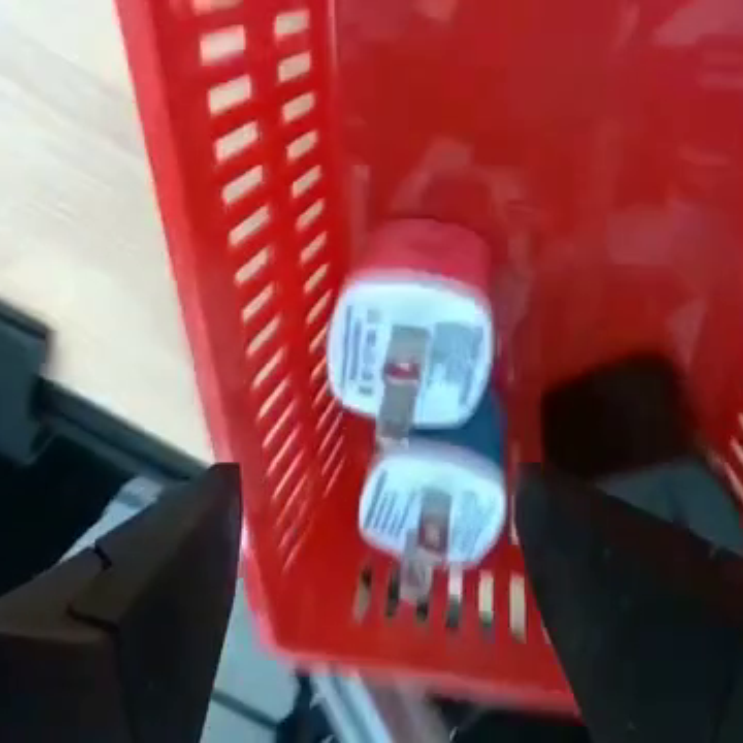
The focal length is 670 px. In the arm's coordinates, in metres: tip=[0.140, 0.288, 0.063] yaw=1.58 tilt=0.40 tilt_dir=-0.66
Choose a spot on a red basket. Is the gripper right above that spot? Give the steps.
Red basket: pixel (696, 153)
Where the gripper would land: (402, 392)
Error right in the picture ≈ 0.046 m
Error up in the picture ≈ 0.039 m
Picture right, in the arm's axes = (cos(yaw), sin(yaw)) = (cos(1.58), sin(1.58)) = (-0.009, 1.000)
Picture up, in the arm's axes = (-sin(yaw), cos(yaw)) = (-1.000, -0.009)
Move = error right * picture right + error up * picture up = 0.046 * (-0.009, 1.000) + 0.039 * (-1.000, -0.009) = (-0.039, 0.046) m
Goal = tip + move = (0.140, 0.288) + (-0.039, 0.046) = (0.101, 0.334) m
Distance to move = sqrt((-0.039)^2 + 0.046^2) = 0.060 m
Lined up (within 0.02 m)? 0.060 >= 0.02, so no
